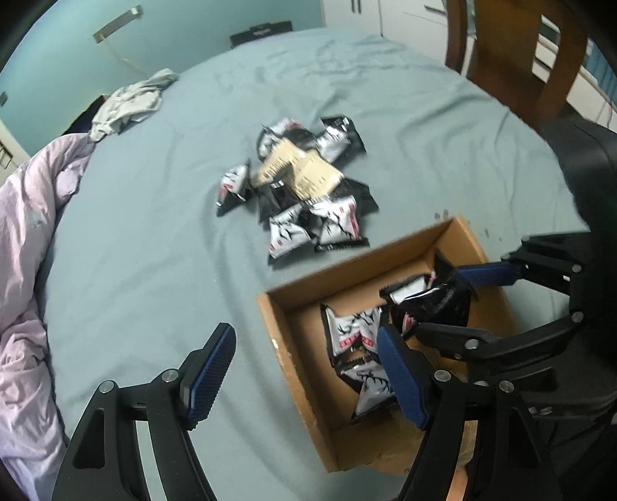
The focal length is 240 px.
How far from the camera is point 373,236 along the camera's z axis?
0.813ft

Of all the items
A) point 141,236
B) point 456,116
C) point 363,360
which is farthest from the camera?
point 456,116

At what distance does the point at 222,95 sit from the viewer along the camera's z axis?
1.404ft

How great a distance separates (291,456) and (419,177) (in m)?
0.34

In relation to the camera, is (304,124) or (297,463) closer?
(297,463)

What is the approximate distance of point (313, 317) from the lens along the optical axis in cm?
21.6

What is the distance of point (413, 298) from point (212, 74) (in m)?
0.74

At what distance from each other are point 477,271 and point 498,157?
0.959 feet

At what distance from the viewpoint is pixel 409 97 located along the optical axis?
357 millimetres

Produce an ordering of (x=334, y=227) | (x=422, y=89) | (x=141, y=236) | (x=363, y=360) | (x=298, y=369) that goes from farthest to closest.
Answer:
(x=422, y=89) → (x=141, y=236) → (x=334, y=227) → (x=363, y=360) → (x=298, y=369)

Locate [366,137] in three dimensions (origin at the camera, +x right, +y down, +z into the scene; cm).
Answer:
(8.3, -16.4, 31.3)

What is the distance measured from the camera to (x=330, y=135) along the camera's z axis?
27.8cm

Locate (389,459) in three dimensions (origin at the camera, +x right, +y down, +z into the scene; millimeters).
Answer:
(52, 131, 102)

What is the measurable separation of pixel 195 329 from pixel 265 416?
112mm

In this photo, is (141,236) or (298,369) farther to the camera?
(141,236)

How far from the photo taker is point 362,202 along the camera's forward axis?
0.25 metres

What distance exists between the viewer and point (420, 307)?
13.7 cm

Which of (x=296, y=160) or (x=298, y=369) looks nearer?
(x=298, y=369)

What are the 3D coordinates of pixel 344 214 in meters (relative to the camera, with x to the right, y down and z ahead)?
(0.033, -0.033, 0.217)

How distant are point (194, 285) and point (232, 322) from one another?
0.06 meters

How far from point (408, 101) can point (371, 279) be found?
35.0 centimetres

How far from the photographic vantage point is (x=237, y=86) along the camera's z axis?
43.7 cm

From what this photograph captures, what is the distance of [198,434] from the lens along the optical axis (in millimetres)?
169
